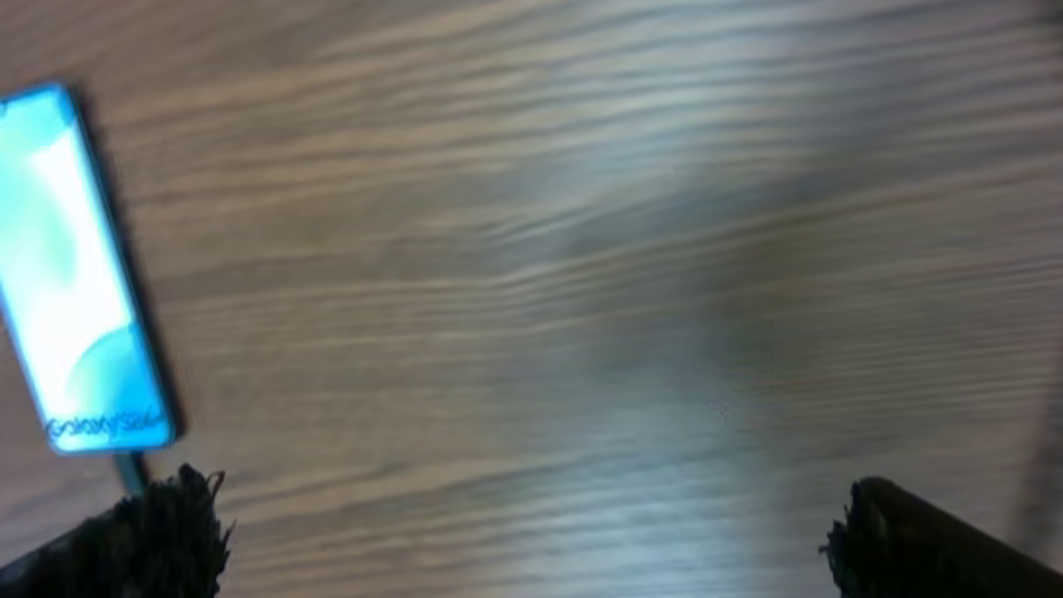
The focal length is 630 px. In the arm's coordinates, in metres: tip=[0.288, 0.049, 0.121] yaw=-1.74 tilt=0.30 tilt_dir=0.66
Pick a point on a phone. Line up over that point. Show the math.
Phone: at (24, 162)
Where the gripper would land: (630, 294)
Error right in the image: about -0.253 m
Error up in the image: about 0.043 m
Image right, in the arm's axes = (cos(yaw), sin(yaw)) = (cos(-1.74), sin(-1.74)) = (-0.168, -0.986)
Image up, in the arm's axes = (-sin(yaw), cos(yaw)) = (0.986, -0.168)
Move = error right * image right + error up * image up = -0.253 * (-0.168, -0.986) + 0.043 * (0.986, -0.168) = (0.085, 0.242) m
Goal = tip + move = (0.288, 0.049) + (0.085, 0.242) = (0.373, 0.291) m
Distance to move = sqrt(0.085^2 + 0.242^2) = 0.256 m
Lined up already (within 0.02 m)? 0.256 >= 0.02, so no
